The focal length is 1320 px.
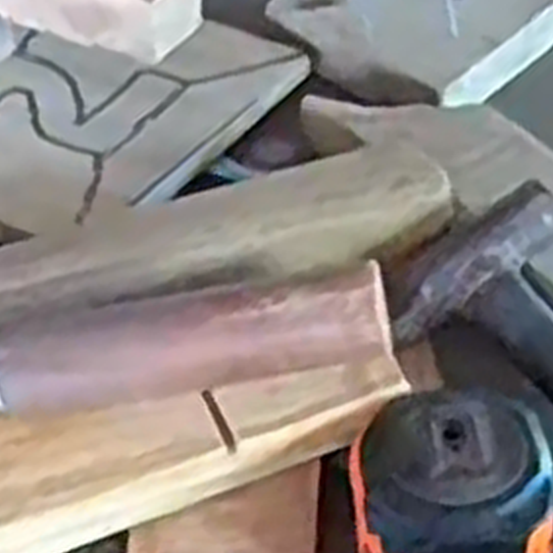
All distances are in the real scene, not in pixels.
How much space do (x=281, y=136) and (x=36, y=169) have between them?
0.363 ft

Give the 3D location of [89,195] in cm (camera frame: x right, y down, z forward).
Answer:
(-7.5, -3.2, 53.6)

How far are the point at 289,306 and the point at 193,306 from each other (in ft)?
0.101

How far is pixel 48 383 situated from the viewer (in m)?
0.397

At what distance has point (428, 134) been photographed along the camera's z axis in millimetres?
541

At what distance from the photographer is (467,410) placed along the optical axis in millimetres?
409

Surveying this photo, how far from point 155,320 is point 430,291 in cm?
11.1

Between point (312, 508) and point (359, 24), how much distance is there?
0.912 feet

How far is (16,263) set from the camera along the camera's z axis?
485 millimetres

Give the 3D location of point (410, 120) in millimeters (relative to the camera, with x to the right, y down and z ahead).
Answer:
(57, -66, 557)

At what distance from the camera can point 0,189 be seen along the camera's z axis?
0.539m

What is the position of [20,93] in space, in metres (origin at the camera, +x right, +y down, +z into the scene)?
(-0.112, -0.080, 0.593)

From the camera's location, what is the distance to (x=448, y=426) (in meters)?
0.406

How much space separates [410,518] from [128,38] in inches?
9.80

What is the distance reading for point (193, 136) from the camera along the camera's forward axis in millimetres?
569

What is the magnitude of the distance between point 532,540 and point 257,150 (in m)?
0.251

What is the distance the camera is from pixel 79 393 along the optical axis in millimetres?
398

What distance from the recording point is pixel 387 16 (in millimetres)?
633
